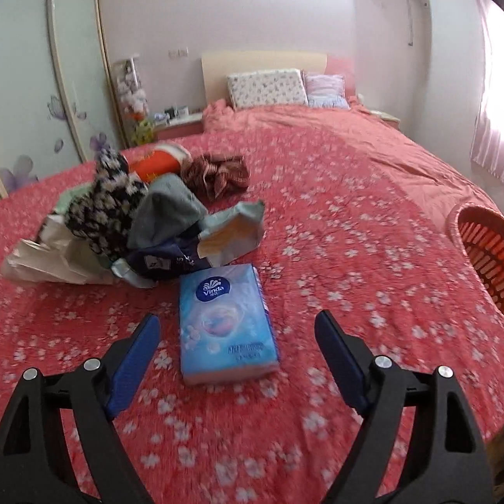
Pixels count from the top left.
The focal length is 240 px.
Q: From which side should air be blown at the pale plastic bag at pixel (63, 258) to move it away from the photo's middle, right or left?
a) left b) right
A: b
Q: Of right or left, which half of the picture lacks the pale plastic bag at pixel (63, 258)?
a) right b) left
A: a
